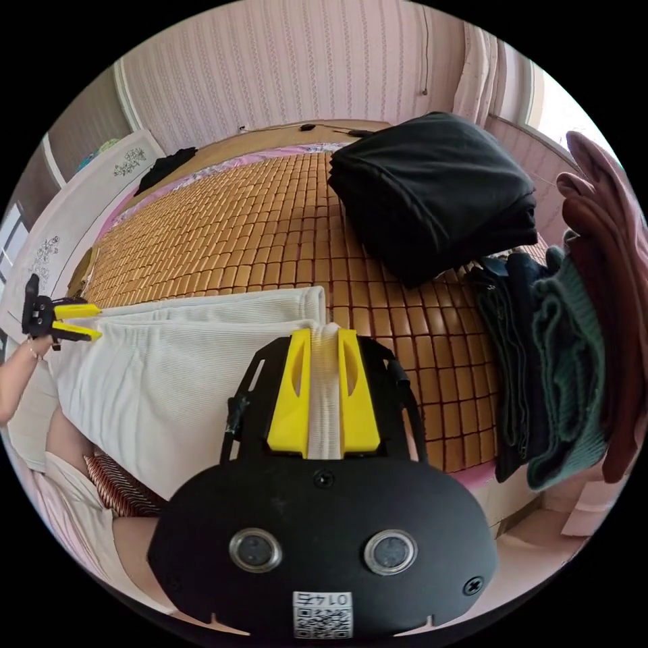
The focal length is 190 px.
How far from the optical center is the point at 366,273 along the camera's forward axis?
0.842 feet

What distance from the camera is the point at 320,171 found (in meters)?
0.41

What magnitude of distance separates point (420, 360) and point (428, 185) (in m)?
0.21

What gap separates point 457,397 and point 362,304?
164mm

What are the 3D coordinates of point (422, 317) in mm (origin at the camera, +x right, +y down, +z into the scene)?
(124, -18, 224)

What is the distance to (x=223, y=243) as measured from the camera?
0.31 m

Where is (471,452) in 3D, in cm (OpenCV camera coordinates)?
(16.8, 14.0, 15.4)

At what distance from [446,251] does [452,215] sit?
0.137 ft

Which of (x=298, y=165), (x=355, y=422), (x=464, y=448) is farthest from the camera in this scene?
(x=298, y=165)

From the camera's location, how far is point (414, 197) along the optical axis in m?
0.17

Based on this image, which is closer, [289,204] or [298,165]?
[289,204]

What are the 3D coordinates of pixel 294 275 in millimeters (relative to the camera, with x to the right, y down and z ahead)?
(-45, -79, 261)

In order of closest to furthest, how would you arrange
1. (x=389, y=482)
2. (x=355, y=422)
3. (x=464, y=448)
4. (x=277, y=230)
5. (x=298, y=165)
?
(x=389, y=482), (x=355, y=422), (x=464, y=448), (x=277, y=230), (x=298, y=165)

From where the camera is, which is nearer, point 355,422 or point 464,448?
point 355,422

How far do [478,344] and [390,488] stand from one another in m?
0.24

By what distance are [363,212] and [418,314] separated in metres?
0.16

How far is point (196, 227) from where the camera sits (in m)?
0.35

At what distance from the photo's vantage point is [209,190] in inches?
17.16

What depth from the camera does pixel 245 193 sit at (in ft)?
1.28

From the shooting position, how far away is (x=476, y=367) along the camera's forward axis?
19.2 cm

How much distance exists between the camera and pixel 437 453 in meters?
0.16

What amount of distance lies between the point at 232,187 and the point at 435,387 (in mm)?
667

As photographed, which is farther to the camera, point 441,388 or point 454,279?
point 454,279
